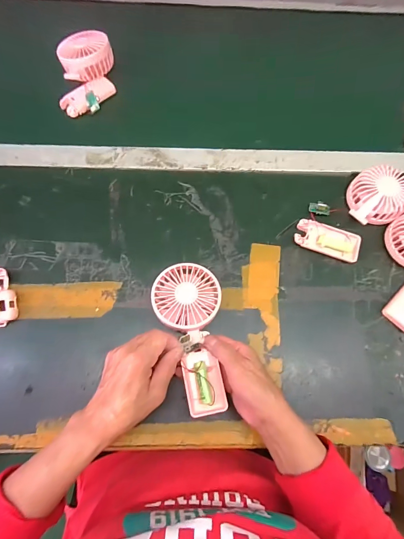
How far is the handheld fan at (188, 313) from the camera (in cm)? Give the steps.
Edges: (184, 263), (193, 418)
Actual span: about 19.5 cm
Apparent span = sqrt((193 - 184)^2 + (418 - 263)^2) = 155 px
Focal length: about 300 px
Depth = focal length * actual span / apparent span = 300 * 19.5 / 155 = 37.7 cm
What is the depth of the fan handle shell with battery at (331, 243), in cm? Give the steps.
Edges: (296, 227), (360, 248)
Actual span: about 10.3 cm
Apparent span = sqrt((360 - 296)^2 + (248 - 227)^2) = 67 px
Depth = focal length * actual span / apparent span = 300 * 10.3 / 67 = 46.1 cm
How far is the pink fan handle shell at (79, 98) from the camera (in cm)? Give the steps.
Edges: (65, 112), (112, 83)
Actual span: about 9.4 cm
Apparent span = sqrt((112 - 65)^2 + (112 - 83)^2) = 55 px
Depth = focal length * actual span / apparent span = 300 * 9.4 / 55 = 51.3 cm
